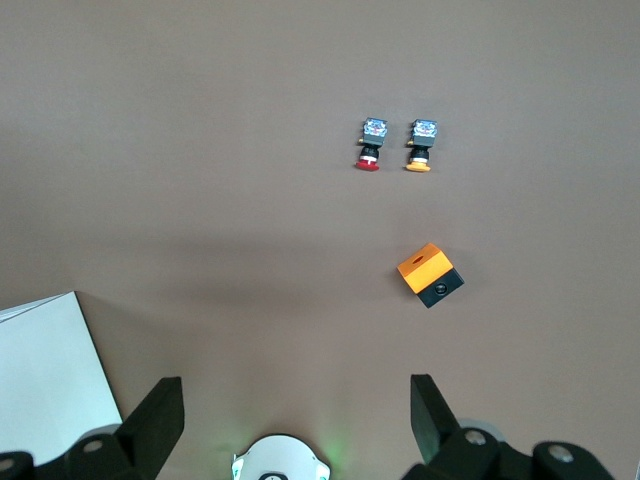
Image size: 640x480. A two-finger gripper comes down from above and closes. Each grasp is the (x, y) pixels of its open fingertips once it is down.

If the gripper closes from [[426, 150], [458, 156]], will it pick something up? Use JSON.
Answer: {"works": false, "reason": "finger_hits_object"}

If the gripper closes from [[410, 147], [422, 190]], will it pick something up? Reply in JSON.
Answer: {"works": false, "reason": "finger_hits_object"}

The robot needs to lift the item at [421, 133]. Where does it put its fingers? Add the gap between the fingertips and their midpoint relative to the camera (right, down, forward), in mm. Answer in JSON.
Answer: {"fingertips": [[404, 143], [436, 147]], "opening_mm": 53, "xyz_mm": [159, -156, 628]}

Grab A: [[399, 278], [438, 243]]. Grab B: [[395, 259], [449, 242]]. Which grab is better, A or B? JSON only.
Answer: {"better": "A", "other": "slips"}

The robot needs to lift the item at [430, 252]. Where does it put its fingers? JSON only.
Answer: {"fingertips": [[407, 291], [453, 258]]}

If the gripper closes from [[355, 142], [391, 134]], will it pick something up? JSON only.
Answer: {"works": true}

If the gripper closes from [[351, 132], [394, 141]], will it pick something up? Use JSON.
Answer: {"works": true}

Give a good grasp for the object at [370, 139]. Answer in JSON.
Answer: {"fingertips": [[355, 142], [386, 148]]}

